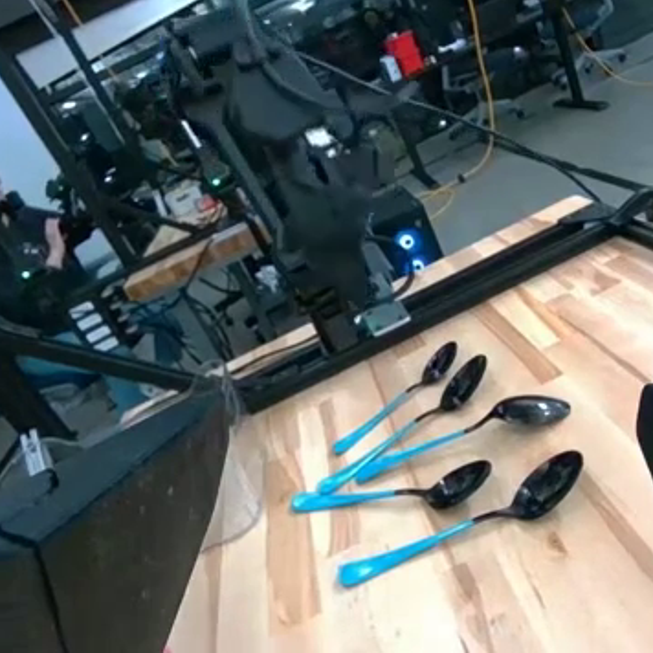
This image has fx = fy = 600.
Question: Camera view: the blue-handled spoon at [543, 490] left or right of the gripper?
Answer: The blue-handled spoon at [543, 490]? right.

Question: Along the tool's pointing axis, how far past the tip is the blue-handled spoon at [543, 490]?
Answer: Roughly 26.6 cm ahead of the tips.

